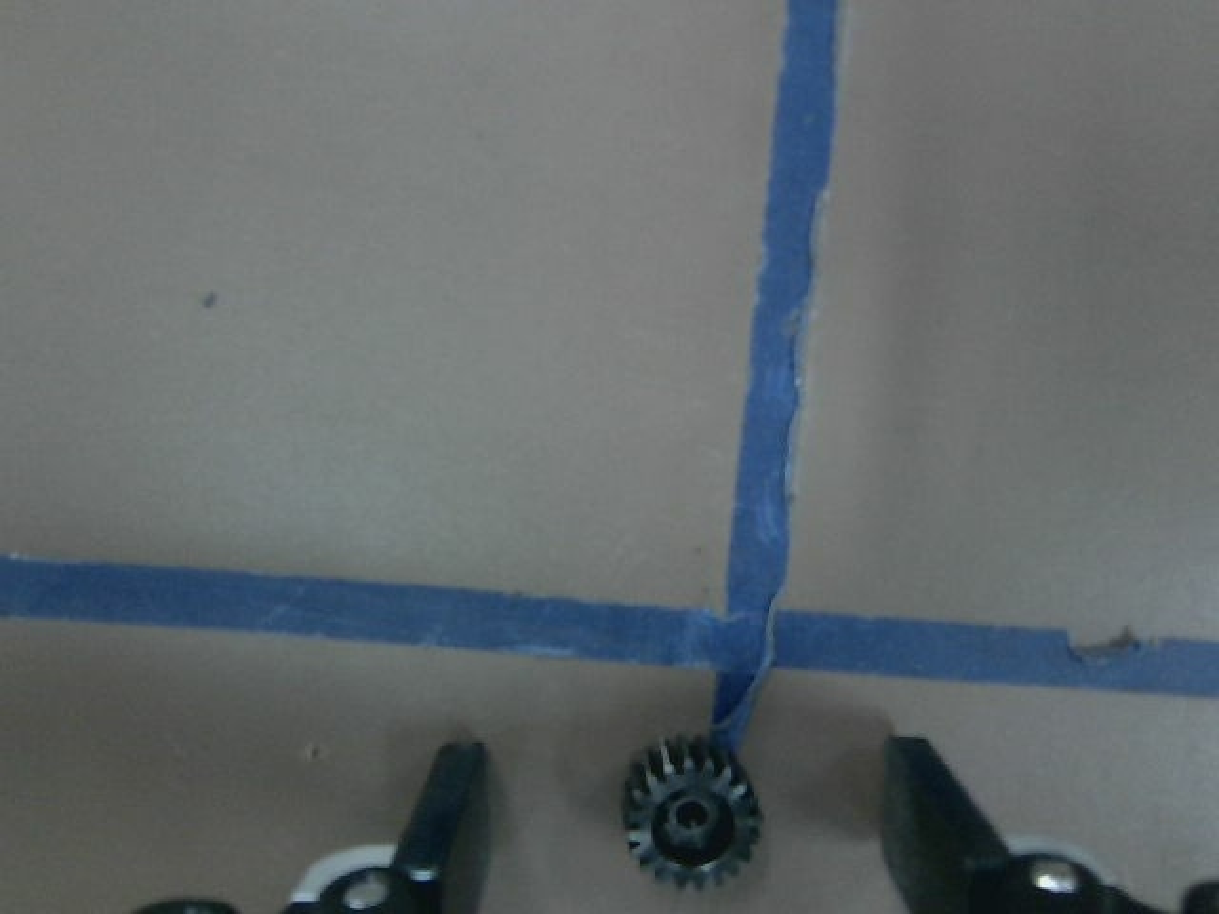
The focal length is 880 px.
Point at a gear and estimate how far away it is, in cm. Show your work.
Location: (692, 817)
Edges: (623, 813), (759, 813)
Size in pixels = 759 - 623 = 136 px
Actual size ~ 2.2 cm
Distance = focal length * actual size / size in pixels = 880 * 2.2 / 136 = 14.2 cm
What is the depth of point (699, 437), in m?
0.146
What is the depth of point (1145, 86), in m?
0.146
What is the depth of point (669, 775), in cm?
14.1
